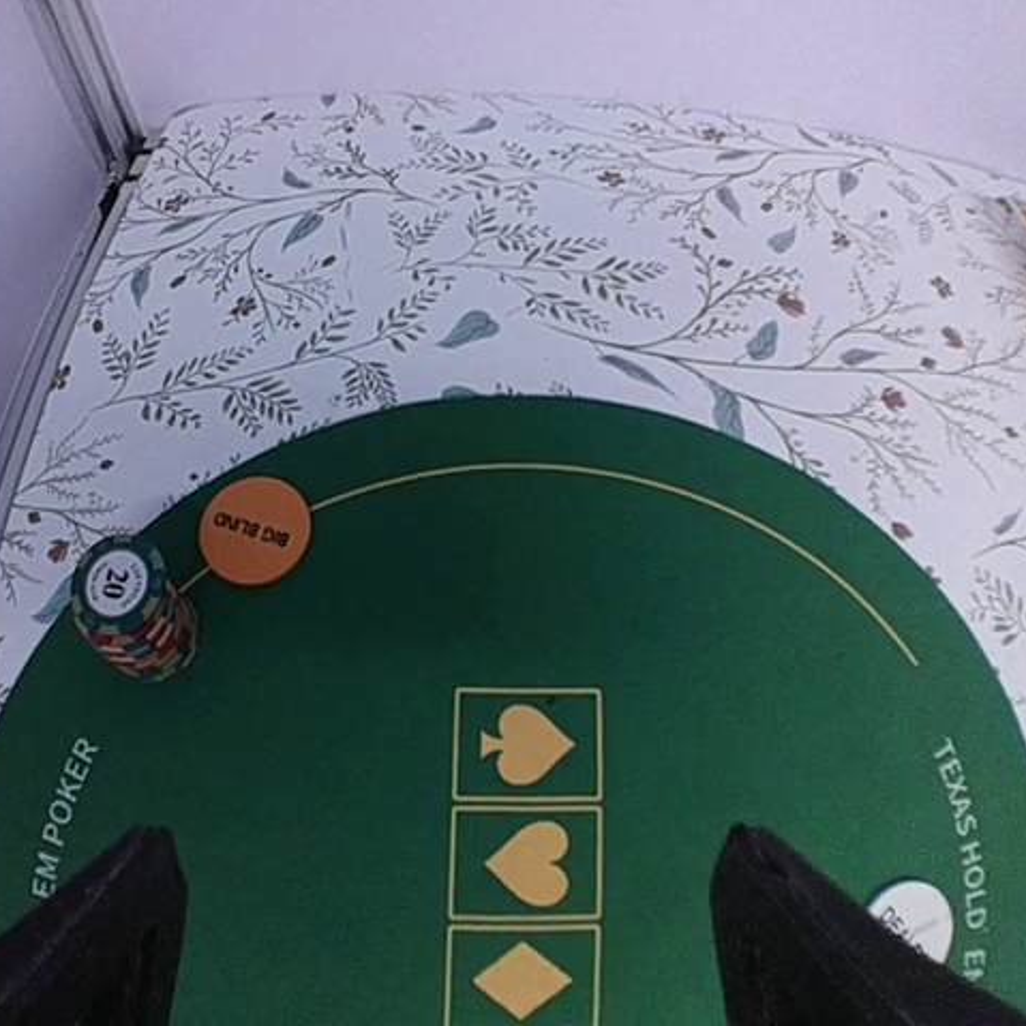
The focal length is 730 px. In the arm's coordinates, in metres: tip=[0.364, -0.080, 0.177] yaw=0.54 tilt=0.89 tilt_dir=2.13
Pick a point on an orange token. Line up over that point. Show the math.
Orange token: pixel (260, 523)
Where the gripper would land: (457, 844)
Gap right in the picture ≈ -0.082 m
Gap up in the picture ≈ 0.126 m
Picture right, in the arm's axes = (cos(yaw), sin(yaw)) = (cos(0.54), sin(0.54)) = (0.858, 0.514)
Picture up, in the arm's axes = (-sin(yaw), cos(yaw)) = (-0.514, 0.858)
Move = gap right · picture right + gap up · picture up = -0.082 · (0.858, 0.514) + 0.126 · (-0.514, 0.858) = (-0.135, 0.066) m
New position = tip + move = (0.364, -0.080) + (-0.135, 0.066) = (0.229, -0.014) m
Distance to move = √((-0.135)² + 0.066²) = 0.150 m
Lined up before moving (within 0.02 m)? 0.150 ≥ 0.02, so no
